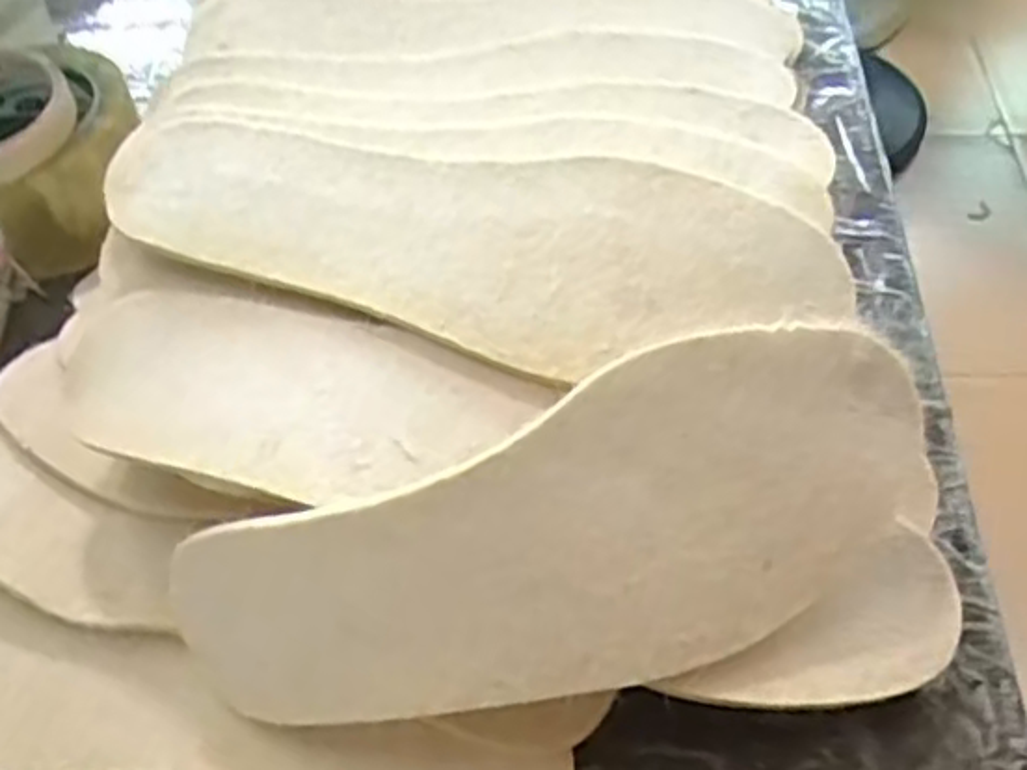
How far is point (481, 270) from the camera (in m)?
0.362
